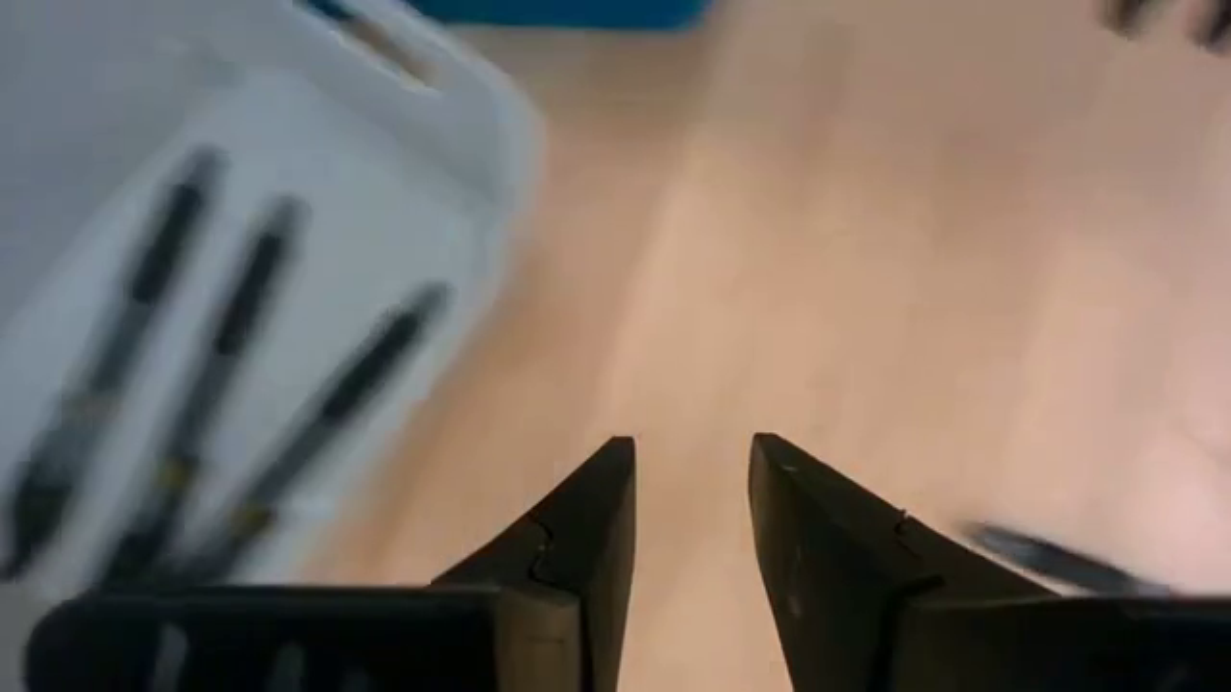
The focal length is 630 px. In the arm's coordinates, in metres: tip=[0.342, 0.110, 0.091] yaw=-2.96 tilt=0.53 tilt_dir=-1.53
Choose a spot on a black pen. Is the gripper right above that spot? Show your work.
Black pen: at (41, 493)
Spot straight below the gripper: (629, 460)
Error right in the image ≈ -0.180 m
Error up in the image ≈ -0.009 m
Image right, in the arm's axes = (cos(yaw), sin(yaw)) = (cos(-2.96), sin(-2.96)) = (-0.984, -0.181)
Image up, in the arm's axes = (-sin(yaw), cos(yaw)) = (0.181, -0.984)
Move = error right * image right + error up * image up = -0.180 * (-0.984, -0.181) + (-0.009) * (0.181, -0.984) = (0.175, 0.041) m
Target = tip + move = (0.342, 0.110) + (0.175, 0.041) = (0.517, 0.151) m
Length of the move = sqrt(0.175^2 + 0.041^2) = 0.180 m
Lined up (within 0.02 m)? 0.180 >= 0.02, so no
